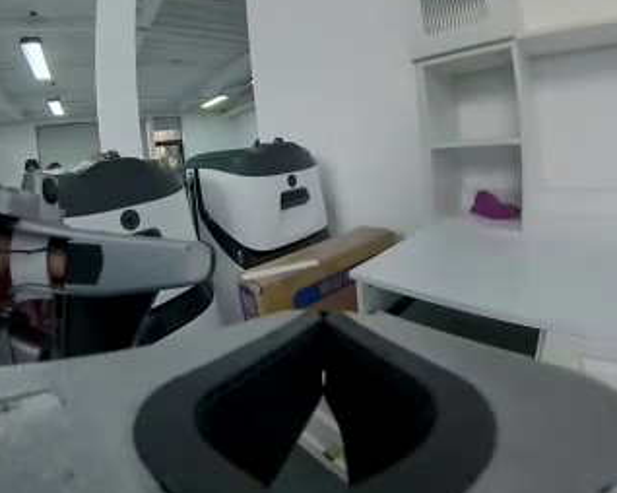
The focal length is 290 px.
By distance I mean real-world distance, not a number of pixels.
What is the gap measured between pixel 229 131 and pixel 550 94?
4.575 m

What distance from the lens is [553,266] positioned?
495 millimetres

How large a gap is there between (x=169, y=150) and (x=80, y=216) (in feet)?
14.929

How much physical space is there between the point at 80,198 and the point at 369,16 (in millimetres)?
1210

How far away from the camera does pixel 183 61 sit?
3.291m

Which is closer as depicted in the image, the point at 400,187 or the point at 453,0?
the point at 453,0

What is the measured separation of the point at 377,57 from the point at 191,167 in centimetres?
91.0

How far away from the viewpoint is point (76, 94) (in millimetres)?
3697

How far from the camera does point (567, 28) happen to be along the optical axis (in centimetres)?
38.2

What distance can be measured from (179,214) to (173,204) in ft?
0.117

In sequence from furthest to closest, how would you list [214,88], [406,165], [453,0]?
[214,88], [406,165], [453,0]

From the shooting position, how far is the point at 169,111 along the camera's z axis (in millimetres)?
4312

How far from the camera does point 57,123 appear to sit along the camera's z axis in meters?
4.012

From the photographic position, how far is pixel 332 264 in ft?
3.155

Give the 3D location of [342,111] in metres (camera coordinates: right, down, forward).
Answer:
(0.155, -0.613, 1.238)

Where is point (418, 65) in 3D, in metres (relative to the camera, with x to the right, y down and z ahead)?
(0.313, -0.498, 0.683)

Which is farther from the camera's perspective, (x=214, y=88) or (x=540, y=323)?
(x=214, y=88)

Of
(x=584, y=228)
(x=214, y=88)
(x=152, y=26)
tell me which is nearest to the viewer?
(x=584, y=228)

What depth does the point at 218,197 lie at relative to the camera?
1.099 m

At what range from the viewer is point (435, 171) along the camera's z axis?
798 mm

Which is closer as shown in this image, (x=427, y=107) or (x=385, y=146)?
(x=427, y=107)

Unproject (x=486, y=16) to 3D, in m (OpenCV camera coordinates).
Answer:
(0.435, -0.528, 0.487)

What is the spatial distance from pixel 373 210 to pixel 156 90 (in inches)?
171.07
